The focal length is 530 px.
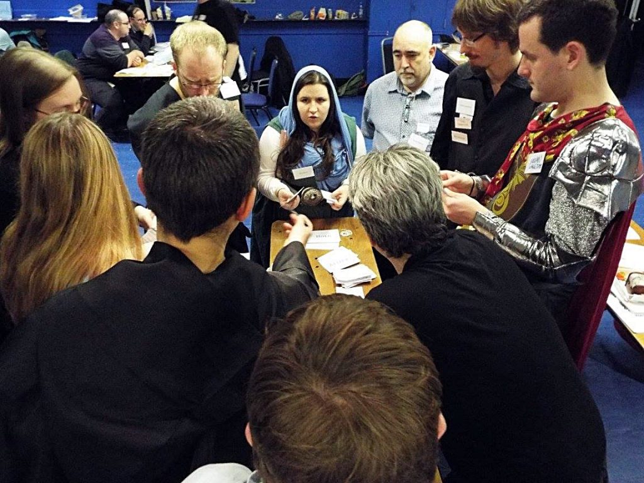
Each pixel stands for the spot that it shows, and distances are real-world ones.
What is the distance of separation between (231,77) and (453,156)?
3.64 metres

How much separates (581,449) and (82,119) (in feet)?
5.44

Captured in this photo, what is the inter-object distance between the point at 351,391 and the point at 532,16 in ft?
4.97

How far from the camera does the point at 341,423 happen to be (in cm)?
69

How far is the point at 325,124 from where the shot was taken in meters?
2.86

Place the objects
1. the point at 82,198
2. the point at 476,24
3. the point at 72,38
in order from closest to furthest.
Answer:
1. the point at 82,198
2. the point at 476,24
3. the point at 72,38

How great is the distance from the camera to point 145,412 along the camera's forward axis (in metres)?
1.09

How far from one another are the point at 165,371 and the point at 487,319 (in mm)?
794

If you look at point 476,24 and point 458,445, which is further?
point 476,24

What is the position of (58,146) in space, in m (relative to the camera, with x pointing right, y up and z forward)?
(-0.71, 0.26, 1.44)

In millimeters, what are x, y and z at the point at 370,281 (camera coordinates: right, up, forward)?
(220, -180, 2395)

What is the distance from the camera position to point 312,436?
0.69 meters

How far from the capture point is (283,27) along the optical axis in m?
8.52

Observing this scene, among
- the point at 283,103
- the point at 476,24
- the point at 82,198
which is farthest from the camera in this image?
the point at 283,103

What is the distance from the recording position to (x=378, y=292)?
57.4 inches

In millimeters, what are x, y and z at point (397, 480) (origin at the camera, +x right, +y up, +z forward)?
(101, -320, 710)

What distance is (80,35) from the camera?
852cm

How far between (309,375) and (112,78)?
7.02 metres

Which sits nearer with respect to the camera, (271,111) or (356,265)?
(356,265)

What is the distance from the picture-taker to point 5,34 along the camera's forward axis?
6.59 meters

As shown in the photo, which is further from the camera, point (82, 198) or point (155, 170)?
point (82, 198)

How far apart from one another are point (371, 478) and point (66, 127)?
126 centimetres

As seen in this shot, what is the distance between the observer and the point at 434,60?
793cm
